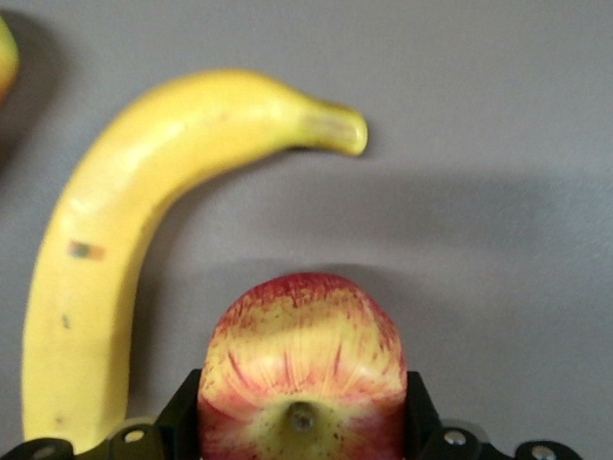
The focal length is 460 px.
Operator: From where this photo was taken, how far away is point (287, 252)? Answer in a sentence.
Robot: The z-distance from the camera to point (287, 252) is 19.9 cm.
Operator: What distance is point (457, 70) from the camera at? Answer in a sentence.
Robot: From the look of it, point (457, 70) is 19.0 cm from the camera.
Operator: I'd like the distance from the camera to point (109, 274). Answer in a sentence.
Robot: Seen from the camera, point (109, 274) lies at a depth of 16.8 cm.
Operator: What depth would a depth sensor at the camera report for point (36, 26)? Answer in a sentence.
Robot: Along the camera's viewing axis, point (36, 26) is 19.6 cm out.
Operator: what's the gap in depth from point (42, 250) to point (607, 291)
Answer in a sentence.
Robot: Along the optical axis, point (607, 291) lies beyond point (42, 250) by 2.8 cm.
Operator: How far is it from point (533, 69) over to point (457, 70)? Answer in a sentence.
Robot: Between point (533, 69) and point (457, 70), the distance is 3.3 cm.
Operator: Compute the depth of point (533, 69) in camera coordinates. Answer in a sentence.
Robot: In camera coordinates, point (533, 69) has a depth of 18.8 cm.
